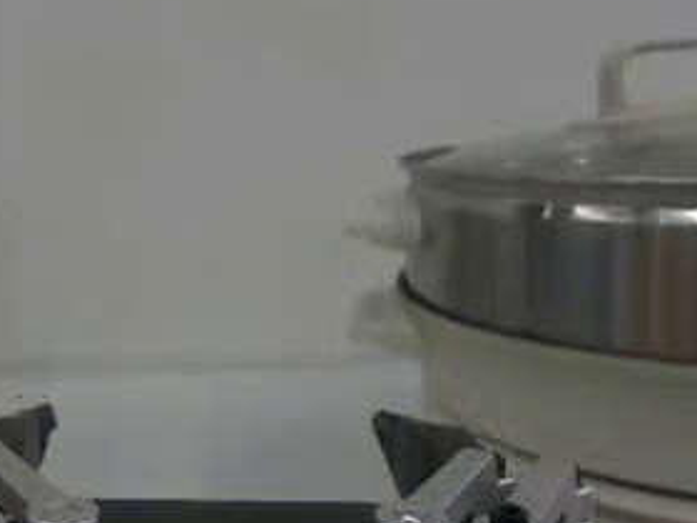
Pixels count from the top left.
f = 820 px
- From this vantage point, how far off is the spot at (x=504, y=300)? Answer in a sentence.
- The spot at (x=504, y=300) sits about 391 millimetres away.
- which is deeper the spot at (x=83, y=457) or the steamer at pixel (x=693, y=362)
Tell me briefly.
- The spot at (x=83, y=457), by depth.
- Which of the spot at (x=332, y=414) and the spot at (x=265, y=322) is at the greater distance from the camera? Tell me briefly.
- the spot at (x=265, y=322)
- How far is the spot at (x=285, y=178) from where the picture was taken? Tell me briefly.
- Maybe 761 millimetres.
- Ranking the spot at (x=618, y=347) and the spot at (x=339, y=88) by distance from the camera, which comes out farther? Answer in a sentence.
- The spot at (x=339, y=88) lies farther out.
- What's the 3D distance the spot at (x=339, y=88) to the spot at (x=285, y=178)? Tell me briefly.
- ~95 millimetres
